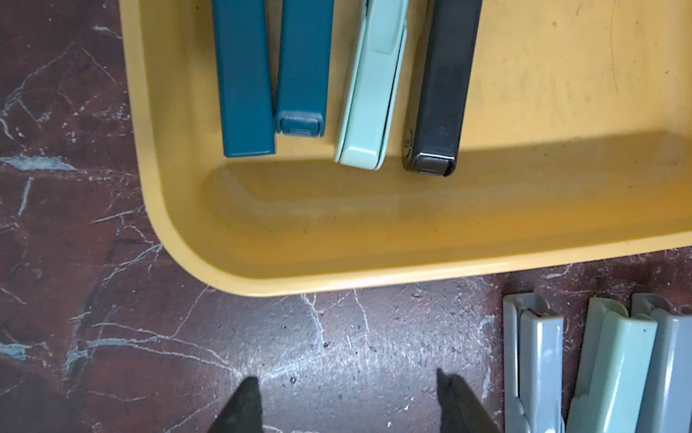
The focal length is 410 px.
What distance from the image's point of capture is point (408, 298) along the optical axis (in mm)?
278

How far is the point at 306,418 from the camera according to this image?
282mm

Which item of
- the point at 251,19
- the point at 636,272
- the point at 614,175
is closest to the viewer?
the point at 251,19

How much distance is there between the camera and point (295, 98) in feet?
0.68

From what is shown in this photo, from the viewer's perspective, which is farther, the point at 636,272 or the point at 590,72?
the point at 636,272

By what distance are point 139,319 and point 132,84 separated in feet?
0.47

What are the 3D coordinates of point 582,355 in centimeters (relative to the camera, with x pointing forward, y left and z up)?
(29.9, -16.7, -9.0)

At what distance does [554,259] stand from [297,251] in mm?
129

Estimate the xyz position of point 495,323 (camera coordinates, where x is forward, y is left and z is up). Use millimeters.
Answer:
(290, -103, -67)

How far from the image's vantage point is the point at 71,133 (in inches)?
9.11

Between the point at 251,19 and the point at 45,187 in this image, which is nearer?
the point at 251,19

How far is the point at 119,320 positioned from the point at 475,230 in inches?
8.55

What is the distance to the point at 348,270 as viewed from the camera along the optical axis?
0.633 ft

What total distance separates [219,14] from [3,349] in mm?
219

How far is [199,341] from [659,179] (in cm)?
32.1

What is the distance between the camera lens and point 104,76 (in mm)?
228

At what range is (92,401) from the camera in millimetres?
260

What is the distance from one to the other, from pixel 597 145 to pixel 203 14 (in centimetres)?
26.7

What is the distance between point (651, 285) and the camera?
0.30 meters

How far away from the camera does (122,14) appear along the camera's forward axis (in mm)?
160

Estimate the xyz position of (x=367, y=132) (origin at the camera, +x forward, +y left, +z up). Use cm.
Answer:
(21.6, -1.2, 4.3)

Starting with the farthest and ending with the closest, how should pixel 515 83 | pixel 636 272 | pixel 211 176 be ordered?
pixel 636 272 > pixel 515 83 > pixel 211 176

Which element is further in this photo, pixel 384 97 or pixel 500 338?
pixel 500 338
